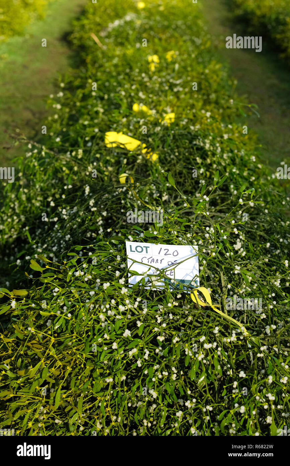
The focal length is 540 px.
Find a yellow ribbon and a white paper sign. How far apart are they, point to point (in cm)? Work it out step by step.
Yellow ribbon: at (210, 304), depth ≈ 107.6 cm
White paper sign: at (163, 263), depth ≈ 114.6 cm
Difference in the image plane ≈ 12.1 cm
Depth difference = 114.6 − 107.6 = 7.0 cm
Total distance = √(difference in the image plane² + depth difference²) = √(12.1² + 7.0²) = 14.0 cm
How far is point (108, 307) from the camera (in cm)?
108.5
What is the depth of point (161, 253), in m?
1.14
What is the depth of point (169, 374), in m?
1.06
